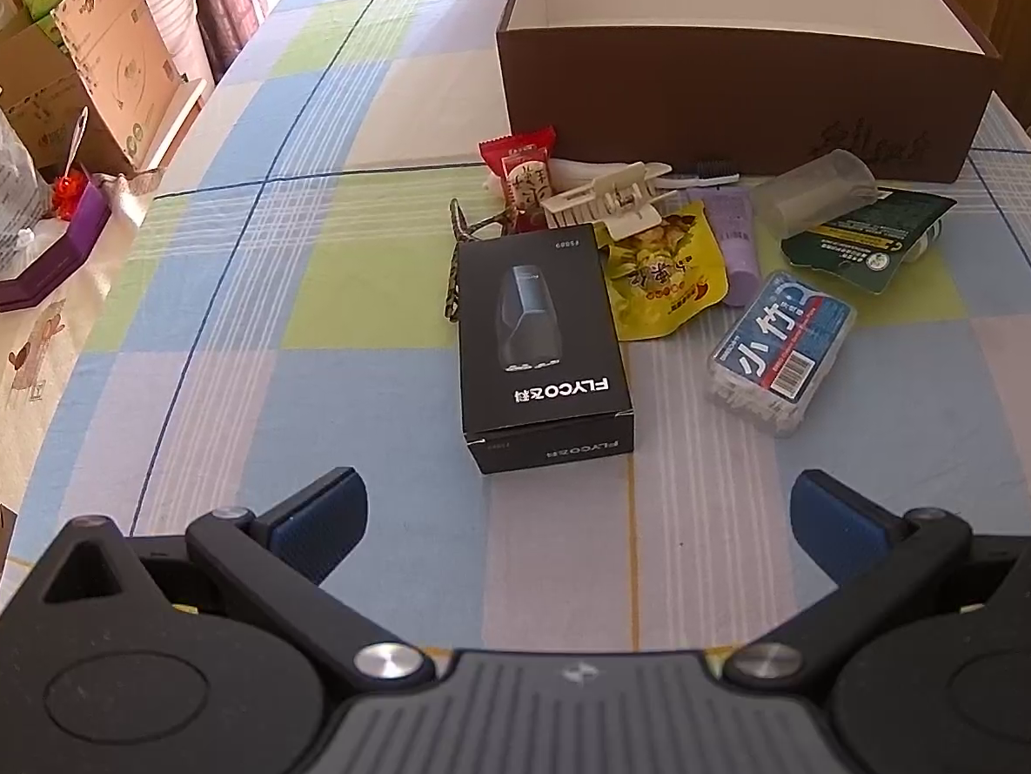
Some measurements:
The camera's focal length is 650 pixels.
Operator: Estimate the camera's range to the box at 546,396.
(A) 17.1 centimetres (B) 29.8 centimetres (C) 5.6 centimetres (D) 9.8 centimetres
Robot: B
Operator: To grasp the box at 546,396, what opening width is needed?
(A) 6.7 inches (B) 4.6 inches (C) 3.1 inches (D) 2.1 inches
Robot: C
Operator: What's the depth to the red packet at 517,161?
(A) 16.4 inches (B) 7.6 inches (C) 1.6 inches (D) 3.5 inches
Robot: A
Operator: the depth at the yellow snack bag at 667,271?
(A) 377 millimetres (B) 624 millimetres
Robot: A
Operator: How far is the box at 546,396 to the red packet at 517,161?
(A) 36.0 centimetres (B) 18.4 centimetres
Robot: B
